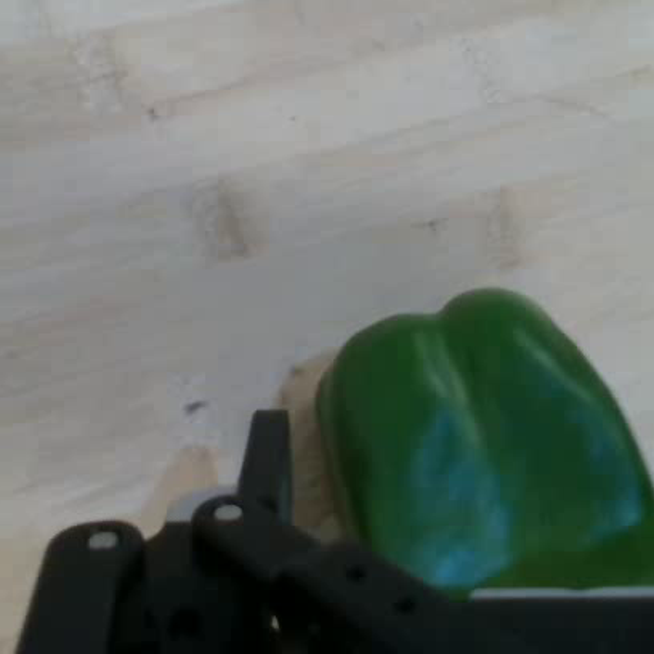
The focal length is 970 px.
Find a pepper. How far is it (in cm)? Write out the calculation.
Pixel: (486, 468)
Endpoints: (338, 504), (626, 423)
Size in pixels = √((626 - 338)² + (504 - 423)²) = 299 px
True size ≈ 6.0 cm
Depth = focal length × true size / size in pixels = 970 × 6.0 / 299 = 19.5 cm
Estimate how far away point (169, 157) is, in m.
0.252
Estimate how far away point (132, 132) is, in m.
0.252
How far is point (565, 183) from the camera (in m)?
0.271
